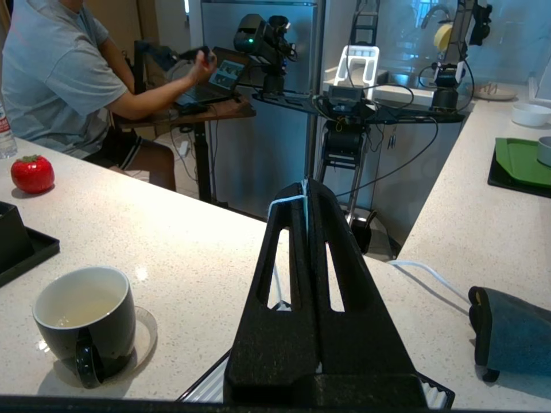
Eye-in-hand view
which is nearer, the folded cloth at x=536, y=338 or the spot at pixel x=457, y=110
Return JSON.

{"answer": "folded cloth at x=536, y=338"}

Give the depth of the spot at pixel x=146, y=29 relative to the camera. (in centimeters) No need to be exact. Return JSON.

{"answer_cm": 302}

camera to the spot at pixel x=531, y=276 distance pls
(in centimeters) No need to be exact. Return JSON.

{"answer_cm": 54}

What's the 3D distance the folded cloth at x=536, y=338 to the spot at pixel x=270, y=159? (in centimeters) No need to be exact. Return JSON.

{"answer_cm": 162}

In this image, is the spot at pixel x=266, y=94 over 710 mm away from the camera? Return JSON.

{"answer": true}

